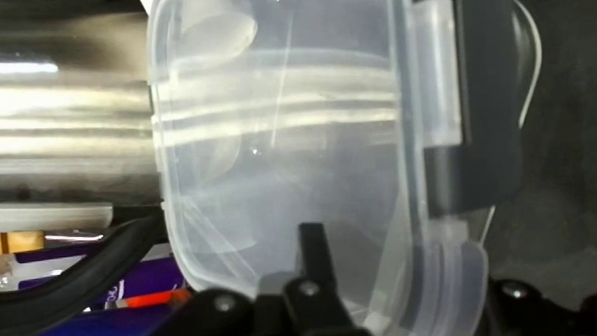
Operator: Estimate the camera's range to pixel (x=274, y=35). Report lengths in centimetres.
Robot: 21.2 cm
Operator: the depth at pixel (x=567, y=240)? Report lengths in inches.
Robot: 7.3 in
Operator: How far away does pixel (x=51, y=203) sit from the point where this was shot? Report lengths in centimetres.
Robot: 35.1 cm
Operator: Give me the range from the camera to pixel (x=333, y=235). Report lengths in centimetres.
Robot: 18.4 cm
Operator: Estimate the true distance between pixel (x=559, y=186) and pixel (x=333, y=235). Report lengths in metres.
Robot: 0.075 m
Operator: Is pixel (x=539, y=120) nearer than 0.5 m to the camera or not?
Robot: yes
